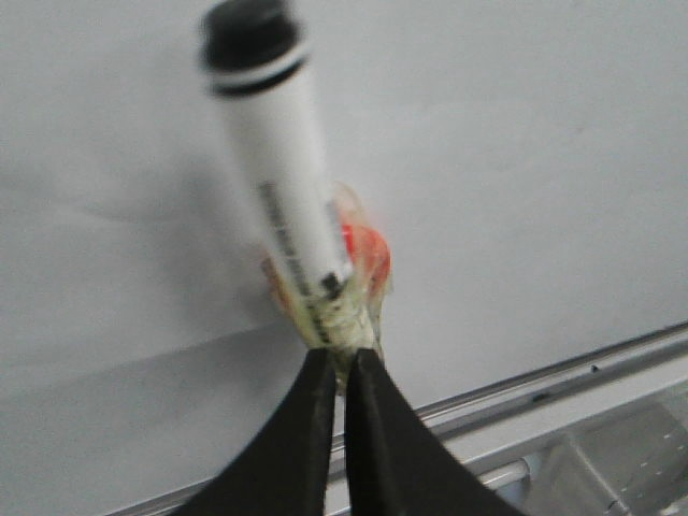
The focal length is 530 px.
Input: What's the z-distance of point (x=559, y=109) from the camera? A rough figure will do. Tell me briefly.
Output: Approximately 0.13 metres.
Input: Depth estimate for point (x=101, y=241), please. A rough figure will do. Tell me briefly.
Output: Maybe 0.11 metres.
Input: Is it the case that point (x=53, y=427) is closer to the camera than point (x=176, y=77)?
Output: nope
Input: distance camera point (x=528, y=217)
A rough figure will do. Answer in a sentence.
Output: Point (x=528, y=217) sits about 0.16 metres away.
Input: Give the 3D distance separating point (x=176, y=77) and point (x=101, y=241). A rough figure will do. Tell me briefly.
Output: Best guess: 0.04 metres.
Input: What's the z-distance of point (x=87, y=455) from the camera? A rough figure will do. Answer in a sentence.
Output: It's roughly 0.15 metres from the lens.
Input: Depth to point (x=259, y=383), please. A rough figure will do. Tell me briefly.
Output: Somewhere near 0.16 metres.
